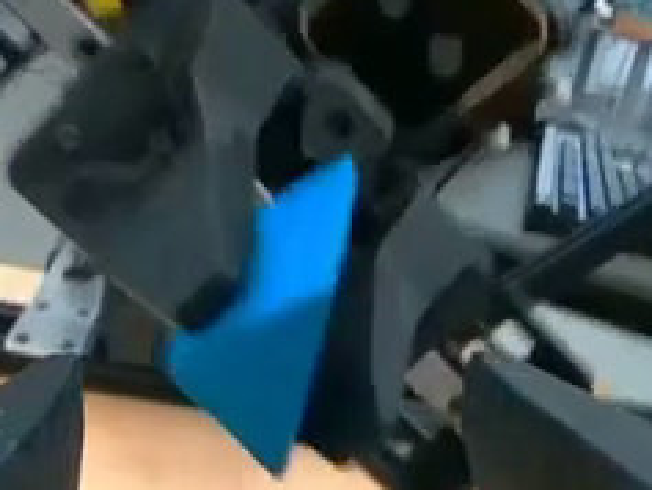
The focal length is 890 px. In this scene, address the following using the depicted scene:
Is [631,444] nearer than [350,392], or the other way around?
[631,444]

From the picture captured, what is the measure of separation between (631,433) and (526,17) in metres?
0.140

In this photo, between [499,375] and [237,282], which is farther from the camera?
[237,282]

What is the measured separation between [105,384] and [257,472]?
0.115m

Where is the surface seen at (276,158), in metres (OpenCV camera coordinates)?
(-0.012, -0.020, 0.203)

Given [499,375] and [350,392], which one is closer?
[499,375]

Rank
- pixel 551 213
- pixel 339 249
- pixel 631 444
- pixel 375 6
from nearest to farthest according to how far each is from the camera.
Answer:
pixel 631 444
pixel 339 249
pixel 375 6
pixel 551 213

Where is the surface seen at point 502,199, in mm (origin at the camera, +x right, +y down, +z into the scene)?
(174, -46, 952)

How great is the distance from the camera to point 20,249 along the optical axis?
8.941ft

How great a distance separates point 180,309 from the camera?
0.406ft

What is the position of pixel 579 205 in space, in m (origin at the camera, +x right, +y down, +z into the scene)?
(0.230, -0.037, 0.877)

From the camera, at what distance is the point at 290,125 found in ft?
0.669

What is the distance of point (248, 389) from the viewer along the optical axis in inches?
4.99

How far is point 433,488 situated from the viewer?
0.766 feet

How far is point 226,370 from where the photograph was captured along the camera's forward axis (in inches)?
4.94

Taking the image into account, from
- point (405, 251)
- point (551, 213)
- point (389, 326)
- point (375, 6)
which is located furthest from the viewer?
point (551, 213)

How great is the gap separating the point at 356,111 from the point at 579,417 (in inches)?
5.07

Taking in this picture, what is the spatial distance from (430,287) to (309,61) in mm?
61

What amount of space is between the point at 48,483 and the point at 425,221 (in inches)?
4.78

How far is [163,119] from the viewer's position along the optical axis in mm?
177

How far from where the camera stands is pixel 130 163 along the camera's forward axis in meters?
0.176

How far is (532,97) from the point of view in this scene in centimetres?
21.9
